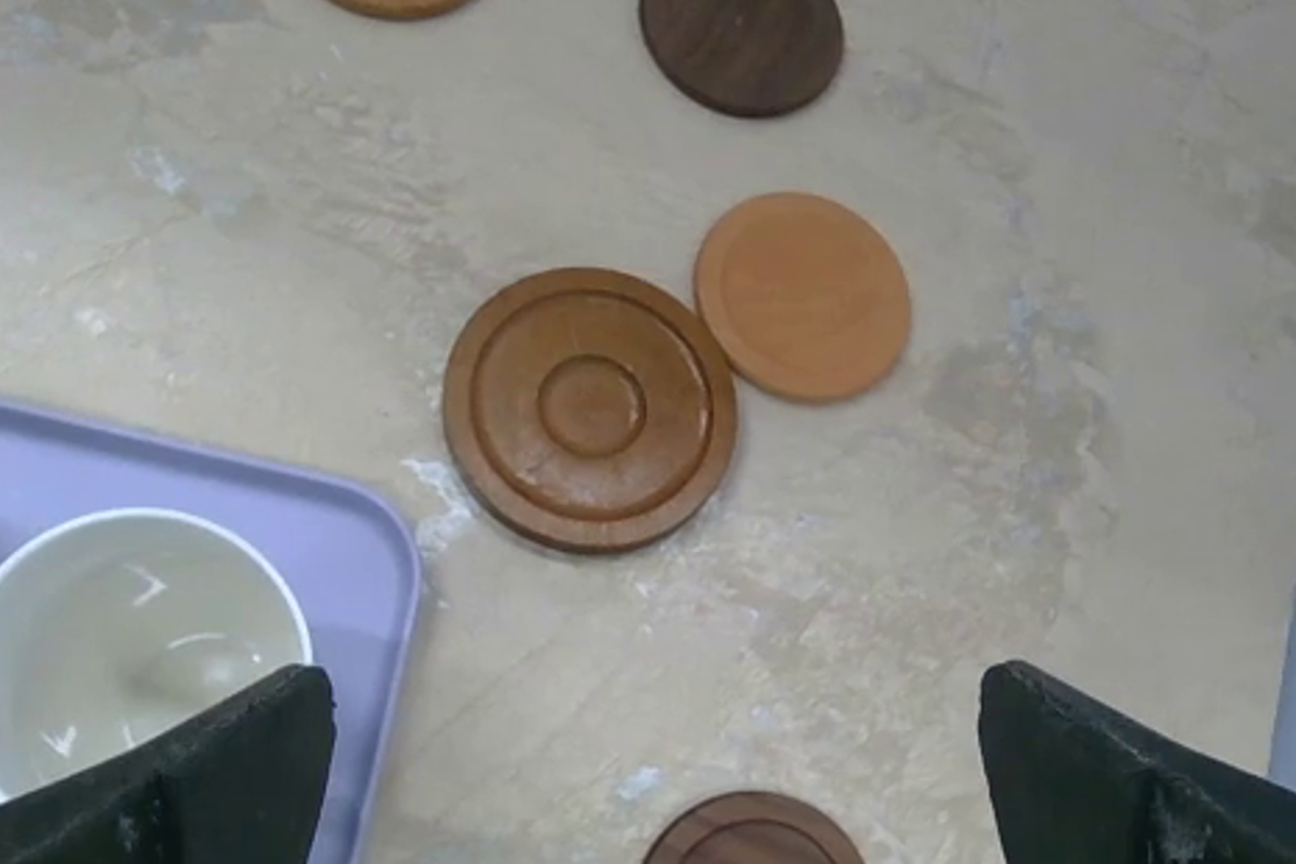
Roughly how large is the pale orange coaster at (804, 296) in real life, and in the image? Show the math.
True size ≈ 9.1 cm
Edge pixels: (745, 202), (865, 390)
Size in pixels = sqrt((865 - 745)^2 + (390 - 202)^2) = 223 px
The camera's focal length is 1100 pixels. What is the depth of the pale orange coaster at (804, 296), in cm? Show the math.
Depth = focal length * true size / size in pixels = 1100 * 9.1 / 223 = 44.9 cm
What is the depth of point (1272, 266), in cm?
50.5
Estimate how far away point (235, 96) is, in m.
0.41
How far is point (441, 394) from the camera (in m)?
0.40
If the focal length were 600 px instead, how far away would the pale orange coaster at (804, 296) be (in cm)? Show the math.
Depth = focal length * true size / size in pixels = 600 * 9.1 / 223 = 24.5 cm
